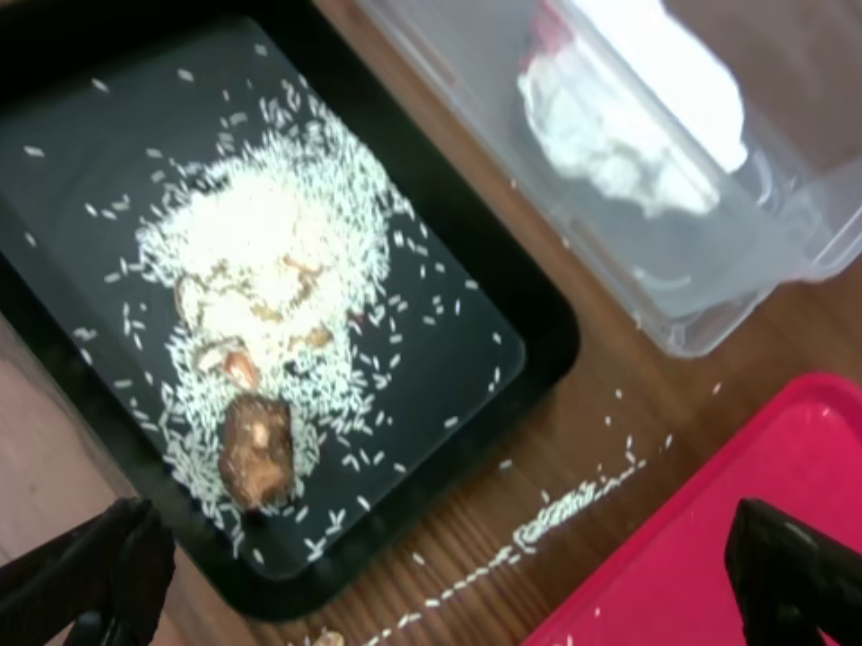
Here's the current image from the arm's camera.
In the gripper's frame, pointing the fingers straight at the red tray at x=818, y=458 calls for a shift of 215 millimetres to the right and 146 millimetres down.
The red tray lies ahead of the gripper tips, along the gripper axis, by 198 millimetres.
